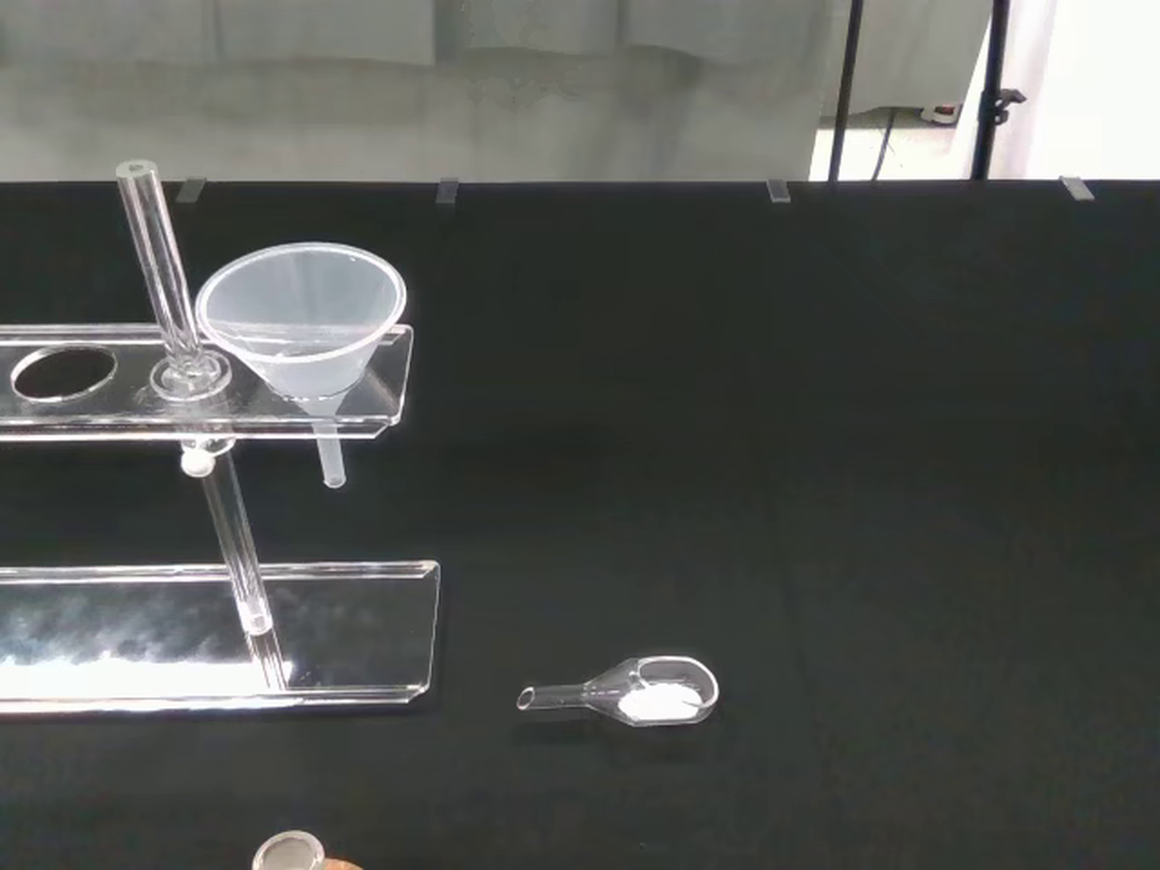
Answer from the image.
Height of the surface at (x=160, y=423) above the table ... 0.182 m
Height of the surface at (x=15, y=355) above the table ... 0.187 m
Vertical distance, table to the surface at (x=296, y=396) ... 0.187 m
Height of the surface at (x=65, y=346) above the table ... 0.188 m
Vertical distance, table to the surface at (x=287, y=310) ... 0.199 m
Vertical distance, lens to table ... 0.500 m
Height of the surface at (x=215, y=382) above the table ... 0.185 m
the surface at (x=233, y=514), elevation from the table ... 0.097 m
